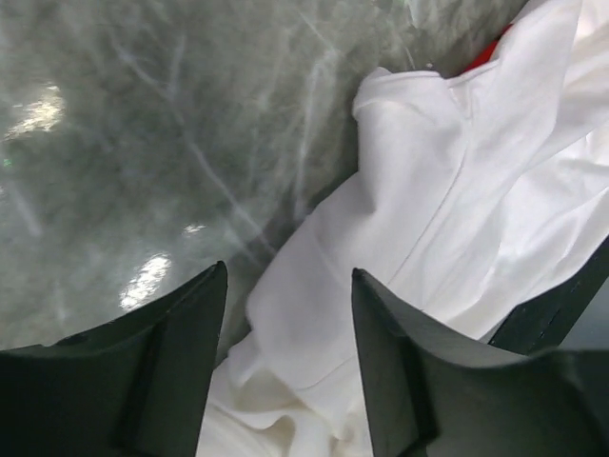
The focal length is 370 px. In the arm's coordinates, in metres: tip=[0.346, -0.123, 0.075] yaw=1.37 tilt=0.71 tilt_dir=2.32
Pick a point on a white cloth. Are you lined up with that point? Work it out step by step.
White cloth: pixel (472, 208)
Spot straight below the gripper: (240, 228)
Error right in the image ≈ 0.137 m
Error up in the image ≈ 0.005 m
Image right, in the arm's axes = (cos(yaw), sin(yaw)) = (cos(1.37), sin(1.37)) = (0.199, 0.980)
Image up, in the arm's axes = (-sin(yaw), cos(yaw)) = (-0.980, 0.199)
Move = error right × image right + error up × image up = 0.137 × (0.199, 0.980) + 0.005 × (-0.980, 0.199) = (0.022, 0.135) m
Target = tip + move = (0.346, -0.123) + (0.022, 0.135) = (0.368, 0.012) m
Distance to move = √(0.022² + 0.135²) = 0.137 m
Lined up (within 0.02 m)? 0.137 ≥ 0.02, so no
